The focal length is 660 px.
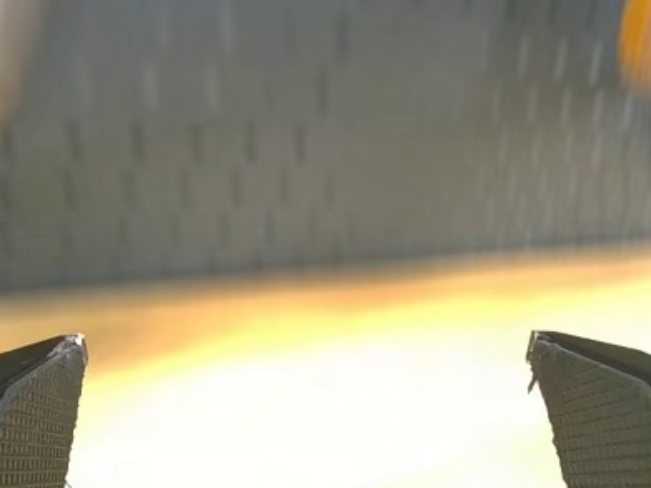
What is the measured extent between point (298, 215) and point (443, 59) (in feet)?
0.321

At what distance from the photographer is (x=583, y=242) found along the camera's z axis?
457 millimetres

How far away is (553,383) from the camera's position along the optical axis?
0.101 metres

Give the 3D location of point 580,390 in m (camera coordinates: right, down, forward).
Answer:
(0.035, 0.020, 0.094)

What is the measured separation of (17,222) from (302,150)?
12.6cm

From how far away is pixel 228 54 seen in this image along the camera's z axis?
246mm

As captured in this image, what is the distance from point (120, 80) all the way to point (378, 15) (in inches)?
3.96

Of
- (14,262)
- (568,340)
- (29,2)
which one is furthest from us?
(14,262)

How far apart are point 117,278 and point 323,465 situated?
5.14 inches

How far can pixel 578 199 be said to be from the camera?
1.386ft

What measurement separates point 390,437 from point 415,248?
0.128m

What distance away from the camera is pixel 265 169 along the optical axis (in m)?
0.299

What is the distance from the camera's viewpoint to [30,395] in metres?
0.077

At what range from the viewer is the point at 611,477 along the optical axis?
0.277 ft

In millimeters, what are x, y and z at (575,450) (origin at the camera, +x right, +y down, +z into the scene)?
(35, 29, 95)

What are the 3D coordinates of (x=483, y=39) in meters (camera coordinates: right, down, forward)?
(0.066, -0.086, 0.293)

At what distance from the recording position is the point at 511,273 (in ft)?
1.365

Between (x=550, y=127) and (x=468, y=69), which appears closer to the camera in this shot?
(x=468, y=69)

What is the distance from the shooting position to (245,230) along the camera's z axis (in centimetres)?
32.2

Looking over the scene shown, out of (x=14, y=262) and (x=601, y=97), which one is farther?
(x=601, y=97)

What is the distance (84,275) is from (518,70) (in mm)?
222

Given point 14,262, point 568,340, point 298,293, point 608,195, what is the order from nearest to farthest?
point 568,340
point 14,262
point 298,293
point 608,195
